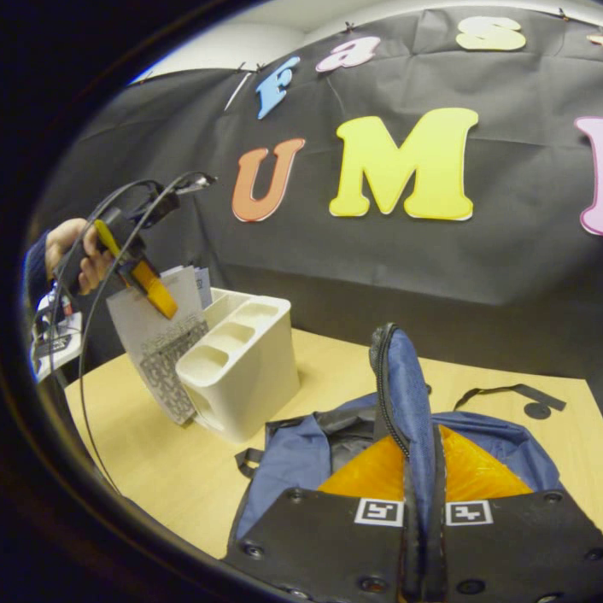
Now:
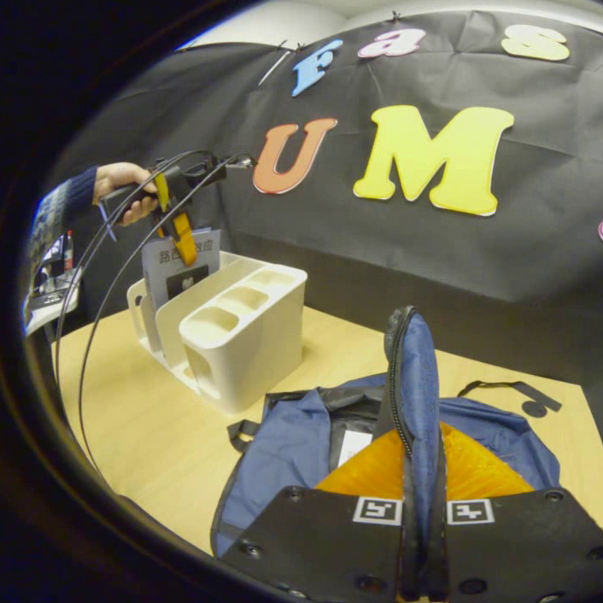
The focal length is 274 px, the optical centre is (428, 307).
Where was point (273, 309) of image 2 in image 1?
[262, 341]
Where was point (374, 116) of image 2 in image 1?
[339, 131]
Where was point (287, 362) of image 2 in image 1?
[284, 390]
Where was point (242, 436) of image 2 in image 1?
[249, 463]
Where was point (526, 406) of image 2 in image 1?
[529, 409]
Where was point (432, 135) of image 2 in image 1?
[398, 143]
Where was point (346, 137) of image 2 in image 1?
[315, 155]
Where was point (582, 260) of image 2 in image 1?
[567, 253]
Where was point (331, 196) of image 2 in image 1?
[309, 218]
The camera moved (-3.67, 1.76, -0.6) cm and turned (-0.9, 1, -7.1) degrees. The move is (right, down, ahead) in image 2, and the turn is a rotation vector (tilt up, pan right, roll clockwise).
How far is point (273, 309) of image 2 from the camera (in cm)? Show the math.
Match in image 1: (262, 341)
Lens distortion: too large to triangulate
Depth by eye ≈ 37.8 cm
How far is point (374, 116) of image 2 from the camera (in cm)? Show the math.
Match in image 1: (339, 131)
Lens distortion: too large to triangulate
Depth by eye ≈ 57.0 cm
